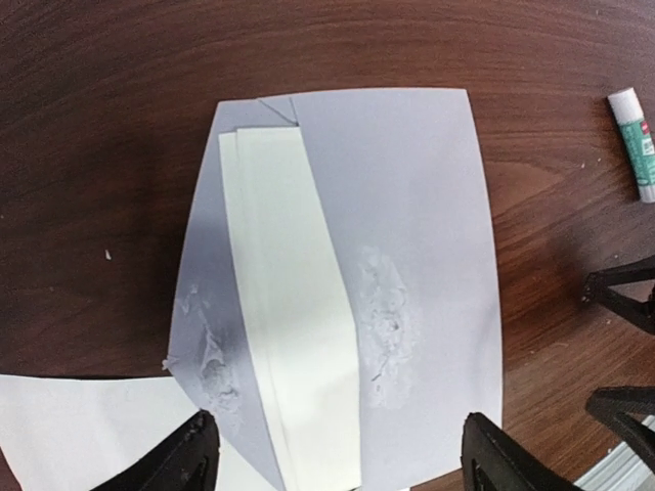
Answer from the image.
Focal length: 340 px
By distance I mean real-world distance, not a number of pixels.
(1) What is the distance between the spot at pixel column 125, row 219 and the spot at pixel column 294, row 142, measured point to point? A rough figure will do.
Solution: Roughly 8 cm.
(2) When you look at this photo, can you tell me which of the two, the spot at pixel column 533, row 434 or the spot at pixel column 401, row 378, is positioned farther away from the camera that took it?
Solution: The spot at pixel column 533, row 434.
(3) How much distance separates the camera from the spot at pixel column 301, row 320? A rough figure will do.
Solution: Roughly 15 cm.
(4) For the log: distance between the spot at pixel column 533, row 434 and the spot at pixel column 168, row 250? A rough figure will do.
Solution: Roughly 25 cm.
